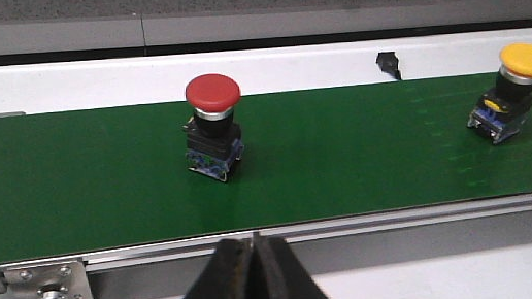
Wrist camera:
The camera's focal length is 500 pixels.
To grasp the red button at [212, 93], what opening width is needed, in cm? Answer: roughly 3.5 centimeters
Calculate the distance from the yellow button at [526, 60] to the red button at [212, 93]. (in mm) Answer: roughly 230 millimeters
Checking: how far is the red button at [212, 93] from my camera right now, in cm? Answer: roughly 33.4 centimeters
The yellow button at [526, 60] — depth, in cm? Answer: roughly 37.1 centimeters
